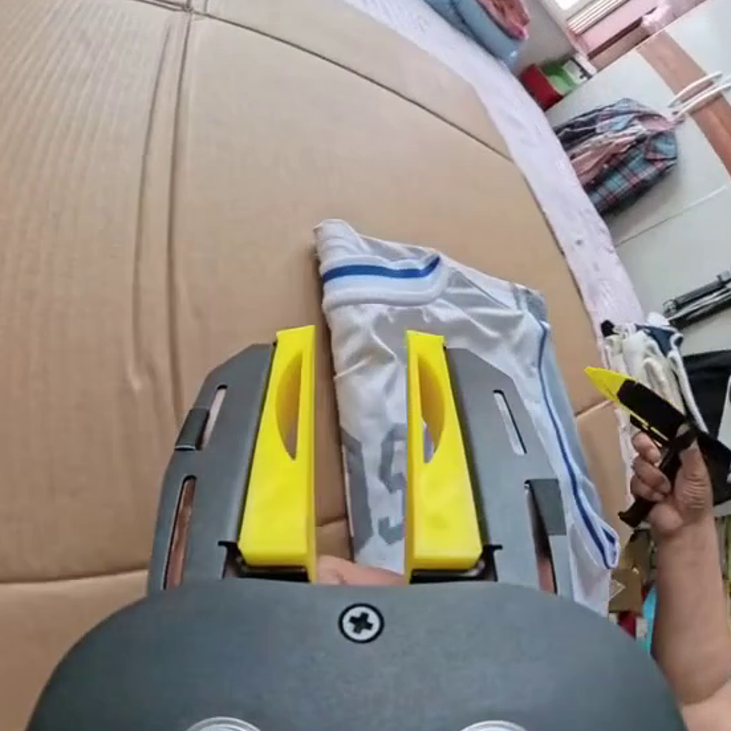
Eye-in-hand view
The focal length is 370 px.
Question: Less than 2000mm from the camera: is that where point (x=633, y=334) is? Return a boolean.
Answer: true

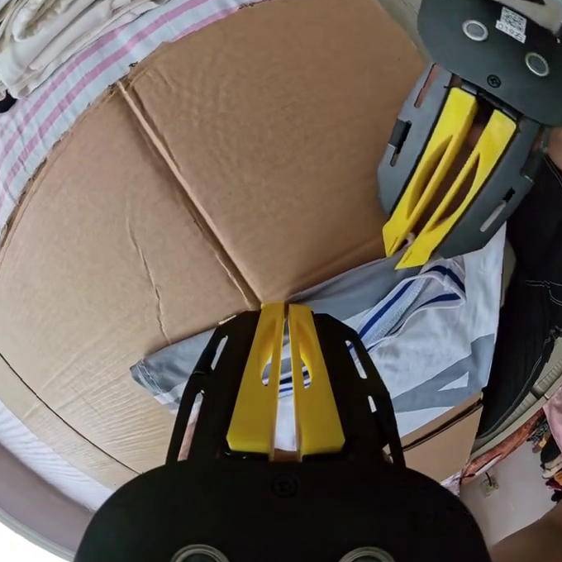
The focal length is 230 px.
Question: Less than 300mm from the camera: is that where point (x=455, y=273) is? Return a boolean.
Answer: true

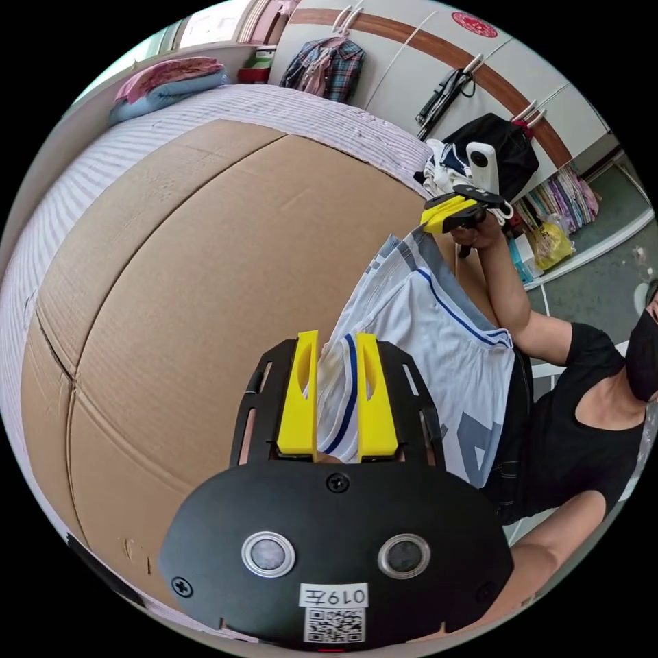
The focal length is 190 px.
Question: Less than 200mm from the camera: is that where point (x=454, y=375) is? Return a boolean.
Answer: false

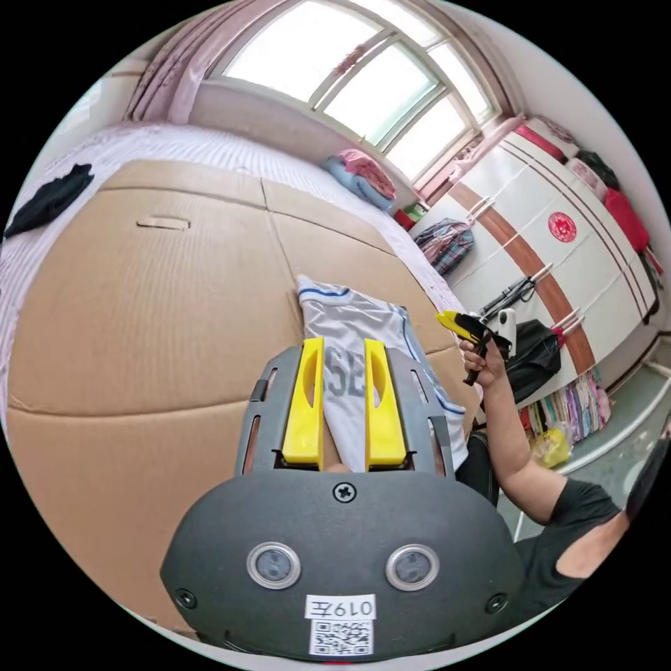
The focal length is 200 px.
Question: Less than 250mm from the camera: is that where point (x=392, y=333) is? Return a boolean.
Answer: false

